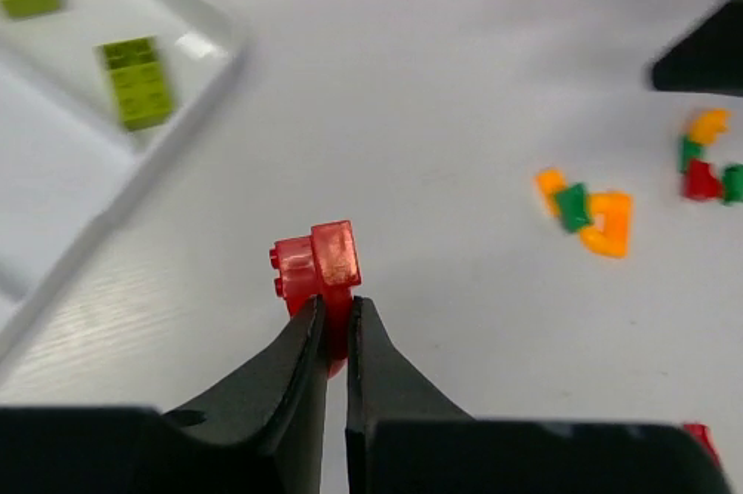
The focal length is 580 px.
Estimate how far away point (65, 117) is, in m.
0.335
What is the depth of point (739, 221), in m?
0.468
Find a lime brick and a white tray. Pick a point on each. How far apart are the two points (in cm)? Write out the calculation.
Lime brick: at (135, 71), depth ≈ 33.4 cm
White tray: at (17, 167), depth ≈ 32.3 cm
Offset across the image ≈ 8.5 cm
Depth offset = 33.4 − 32.3 = 1.1 cm
Total distance = √(offset across the image² + depth offset²) = √(8.5² + 1.1²) = 8.6 cm
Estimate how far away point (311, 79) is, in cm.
38.5
